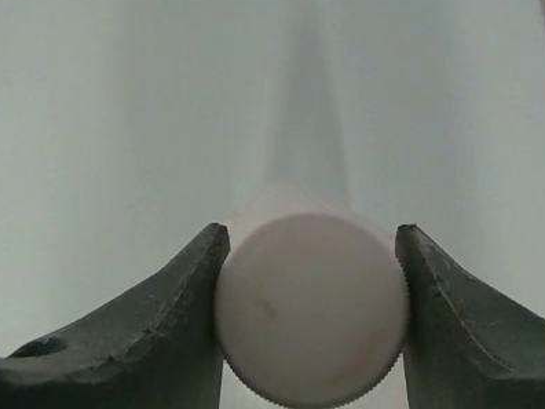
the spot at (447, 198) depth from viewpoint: 0.421 metres.
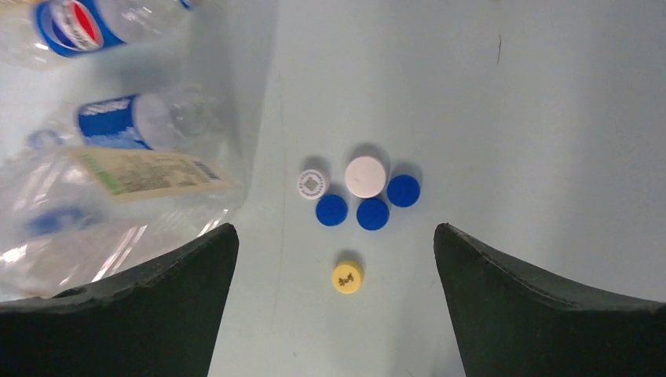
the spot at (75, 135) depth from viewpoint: 0.349 metres.
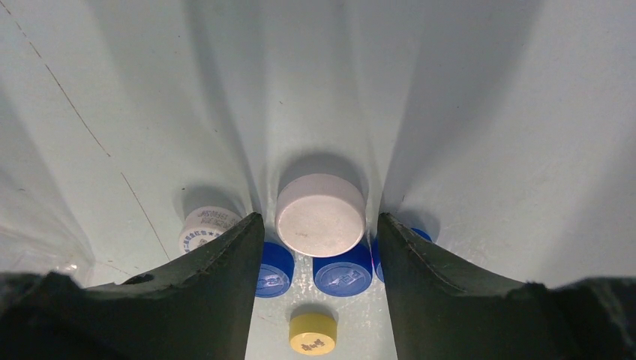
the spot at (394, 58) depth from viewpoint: 0.108 metres.
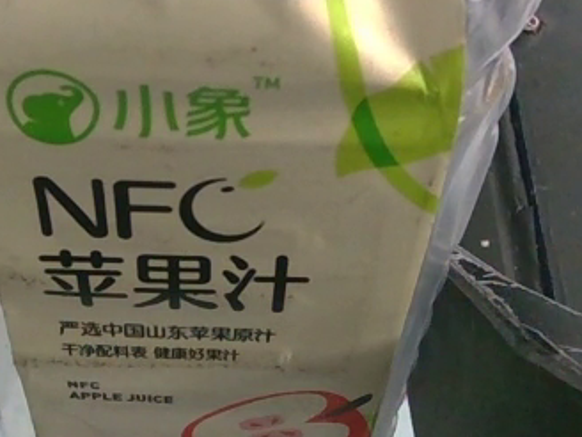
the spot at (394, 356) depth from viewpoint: 0.106 metres.
